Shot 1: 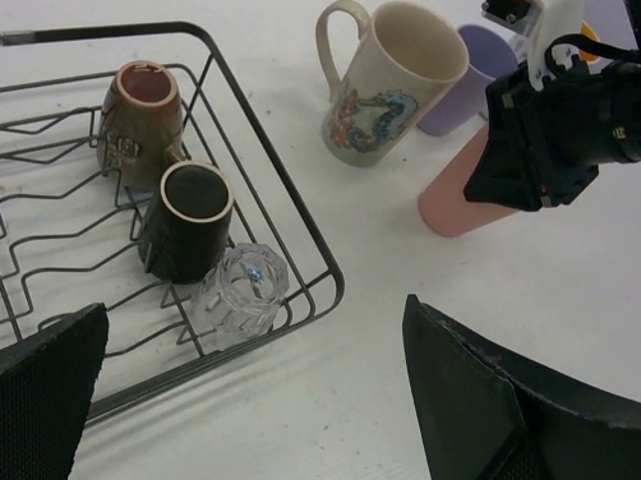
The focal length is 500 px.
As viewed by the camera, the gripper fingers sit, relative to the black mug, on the right.
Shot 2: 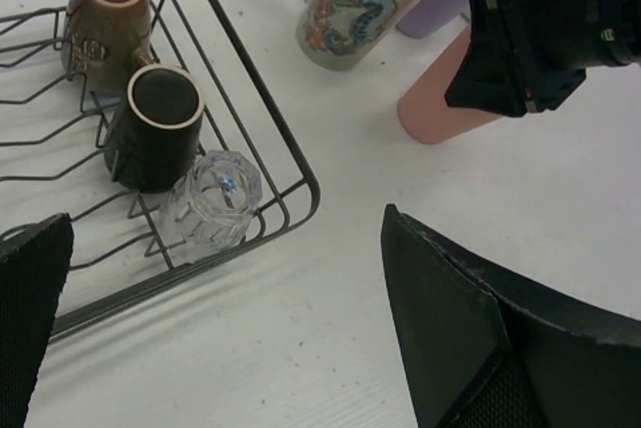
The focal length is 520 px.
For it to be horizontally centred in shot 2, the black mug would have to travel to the right.
